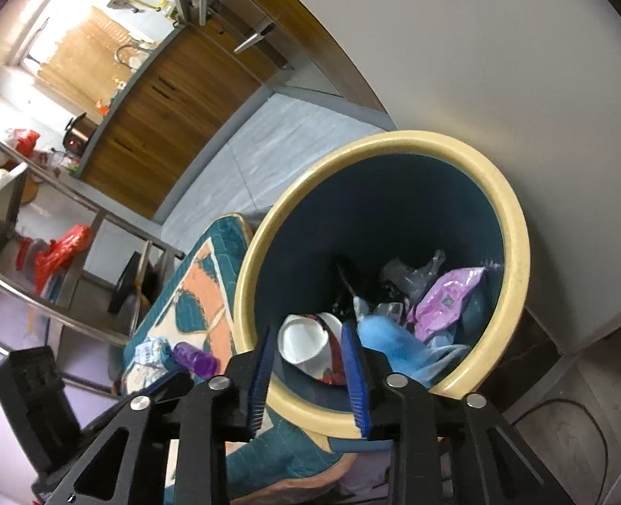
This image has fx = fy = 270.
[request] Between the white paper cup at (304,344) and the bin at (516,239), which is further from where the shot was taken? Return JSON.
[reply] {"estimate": "white paper cup"}
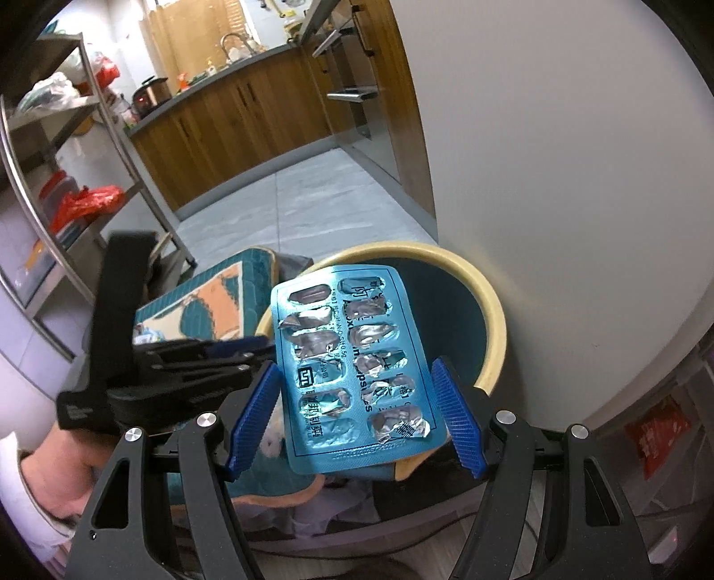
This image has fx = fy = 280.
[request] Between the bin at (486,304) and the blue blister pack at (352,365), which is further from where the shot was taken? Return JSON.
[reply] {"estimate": "bin"}
